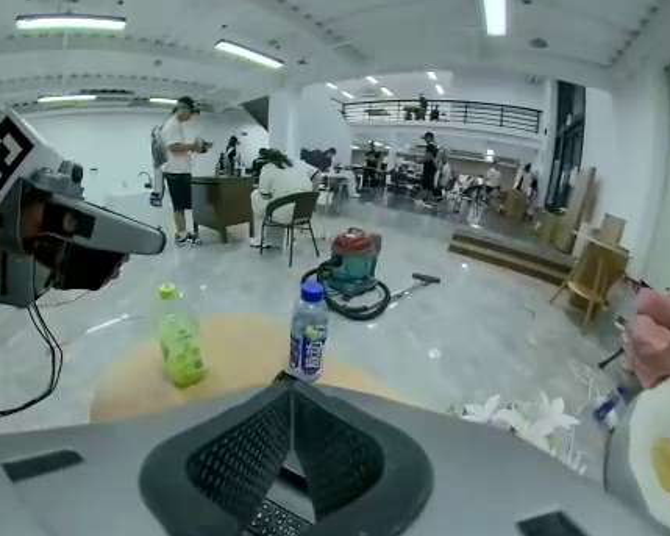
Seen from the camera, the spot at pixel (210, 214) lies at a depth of 249.8 cm.
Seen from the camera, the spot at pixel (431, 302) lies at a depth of 177.3 cm.
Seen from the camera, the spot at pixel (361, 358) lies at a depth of 116.8 cm.
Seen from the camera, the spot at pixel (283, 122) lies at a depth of 433.7 cm.
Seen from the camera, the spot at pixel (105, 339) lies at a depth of 90.1 cm.
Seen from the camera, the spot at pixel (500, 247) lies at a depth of 296.4 cm.
